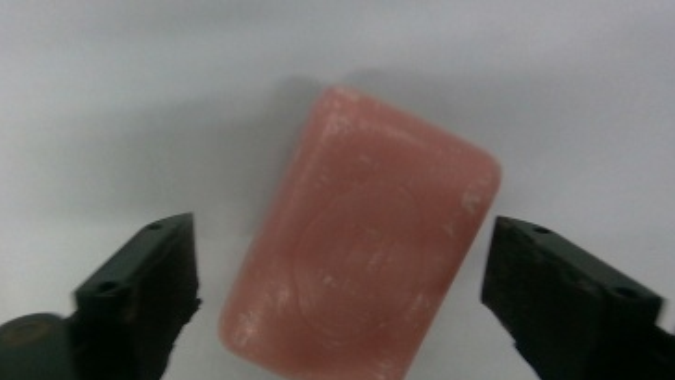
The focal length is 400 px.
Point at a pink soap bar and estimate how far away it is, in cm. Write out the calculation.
Location: (362, 243)
Edge pixels: (269, 210), (446, 291)
Size in the image = √((446 − 269)² + (291 − 210)²) = 195 px
True size ≈ 5.0 cm
Distance from the camera = focal length × true size / size in the image = 400 × 5.0 / 195 = 10.3 cm
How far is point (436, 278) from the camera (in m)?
0.102
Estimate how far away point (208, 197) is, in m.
0.129
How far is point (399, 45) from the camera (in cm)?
12.4
